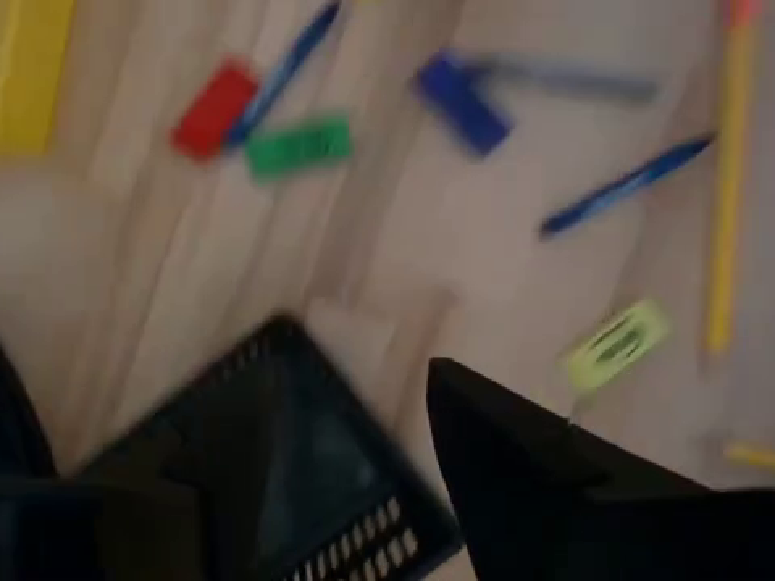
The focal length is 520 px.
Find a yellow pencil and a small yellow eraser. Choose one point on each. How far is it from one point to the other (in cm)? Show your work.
Yellow pencil: pixel (735, 66), depth ≈ 24.5 cm
Small yellow eraser: pixel (630, 336), depth ≈ 24.4 cm
Difference across the image ≈ 13.7 cm
Depth difference = 24.5 − 24.4 = 0.1 cm
Distance = √(difference across the image² + depth difference²) = √(13.7² + 0.1²) = 13.7 cm
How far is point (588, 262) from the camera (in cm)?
24.7
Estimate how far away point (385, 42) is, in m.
0.245
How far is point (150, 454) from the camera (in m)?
0.065
